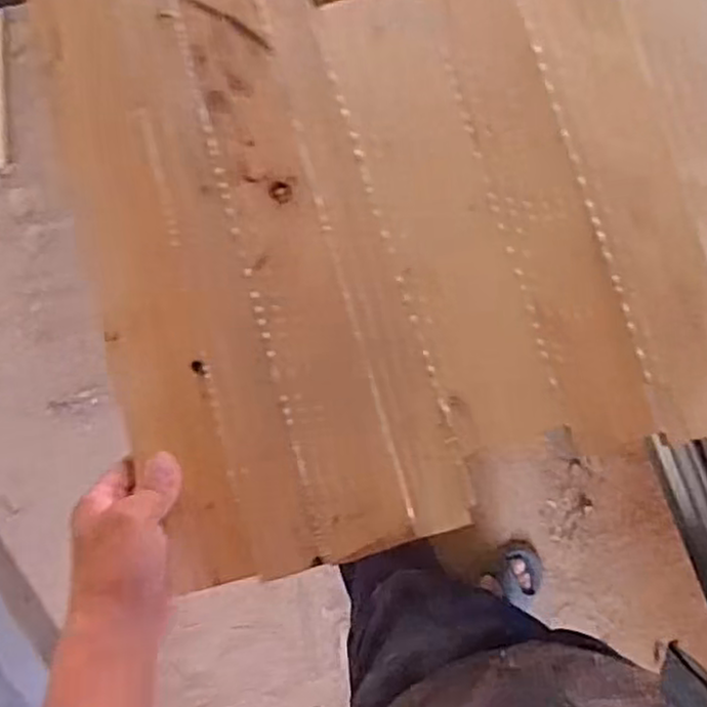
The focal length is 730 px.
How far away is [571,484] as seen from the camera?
4.398 feet

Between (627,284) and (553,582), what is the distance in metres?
0.93

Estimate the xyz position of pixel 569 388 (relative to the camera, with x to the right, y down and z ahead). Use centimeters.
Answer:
(15.7, 2.6, 50.6)

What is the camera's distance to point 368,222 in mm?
533

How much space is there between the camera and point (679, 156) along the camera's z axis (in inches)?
20.45

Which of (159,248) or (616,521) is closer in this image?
(159,248)

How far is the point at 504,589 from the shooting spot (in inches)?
50.92

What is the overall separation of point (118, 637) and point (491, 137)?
0.41 m

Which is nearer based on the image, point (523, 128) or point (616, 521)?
point (523, 128)

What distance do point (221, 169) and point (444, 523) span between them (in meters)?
0.30

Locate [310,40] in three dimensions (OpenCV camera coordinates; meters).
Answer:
(-0.028, -0.234, 0.556)

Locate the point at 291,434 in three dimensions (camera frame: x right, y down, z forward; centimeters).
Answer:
(-4.0, 5.8, 51.3)

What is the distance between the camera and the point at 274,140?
0.55m

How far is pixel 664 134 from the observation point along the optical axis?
1.718 feet

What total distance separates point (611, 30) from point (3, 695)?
635mm

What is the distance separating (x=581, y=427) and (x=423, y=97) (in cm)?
27.0

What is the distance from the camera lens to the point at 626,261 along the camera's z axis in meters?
0.51

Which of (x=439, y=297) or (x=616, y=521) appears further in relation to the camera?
(x=616, y=521)

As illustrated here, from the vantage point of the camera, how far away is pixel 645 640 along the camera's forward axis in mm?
1285

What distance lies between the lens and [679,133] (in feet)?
1.71

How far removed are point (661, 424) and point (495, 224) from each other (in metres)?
0.19
